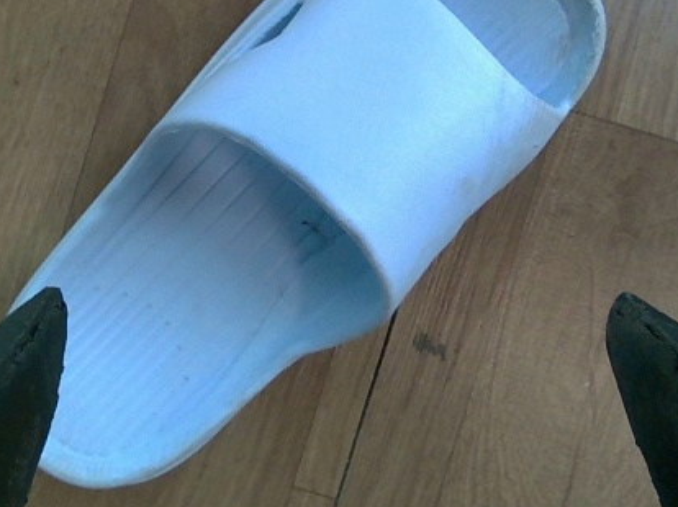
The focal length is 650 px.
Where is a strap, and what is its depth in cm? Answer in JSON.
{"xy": [366, 92], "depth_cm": 18.6}
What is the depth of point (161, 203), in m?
0.220
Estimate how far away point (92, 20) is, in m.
0.237
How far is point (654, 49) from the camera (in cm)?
24.3
